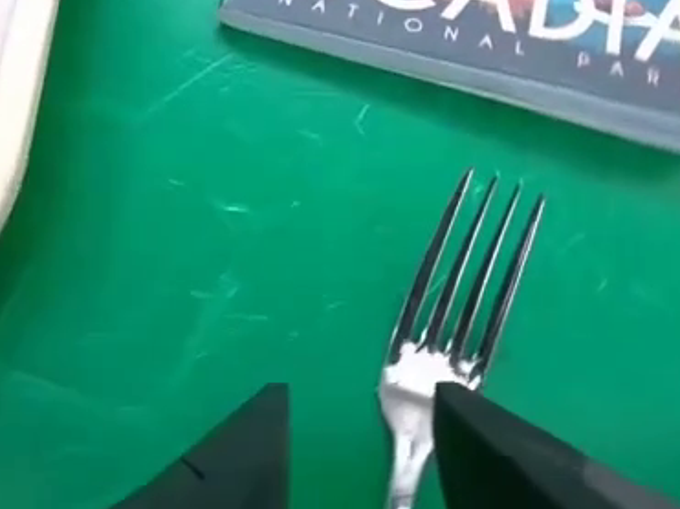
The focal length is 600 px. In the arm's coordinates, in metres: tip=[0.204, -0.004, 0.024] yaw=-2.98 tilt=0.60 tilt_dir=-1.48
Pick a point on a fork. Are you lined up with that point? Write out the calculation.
Fork: at (464, 262)
Going straight down, the gripper lands at: (353, 429)
Gap right in the picture ≈ 0.032 m
Gap up in the picture ≈ 0.046 m
Picture right, in the arm's axes = (cos(yaw), sin(yaw)) = (cos(-2.98), sin(-2.98)) = (-0.987, -0.161)
Picture up, in the arm's axes = (-sin(yaw), cos(yaw)) = (0.161, -0.987)
Move = gap right × picture right + gap up × picture up = 0.032 × (-0.987, -0.161) + 0.046 × (0.161, -0.987) = (-0.024, -0.051) m
Goal = tip + move = (0.204, -0.004) + (-0.024, -0.051) = (0.180, -0.055) m
Length of the move = √((-0.024)² + (-0.051)²) = 0.056 m
Lined up (within 0.02 m)? 0.056 ≥ 0.02, so no
